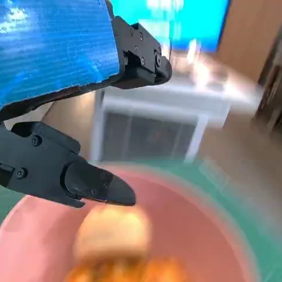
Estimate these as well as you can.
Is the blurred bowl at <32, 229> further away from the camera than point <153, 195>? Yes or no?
no
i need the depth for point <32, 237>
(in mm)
about 180 millimetres
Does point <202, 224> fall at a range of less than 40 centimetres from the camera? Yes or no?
yes
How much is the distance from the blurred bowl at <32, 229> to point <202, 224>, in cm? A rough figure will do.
about 15 centimetres
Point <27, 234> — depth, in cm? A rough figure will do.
about 18 centimetres
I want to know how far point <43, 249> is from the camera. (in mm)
about 188 millimetres
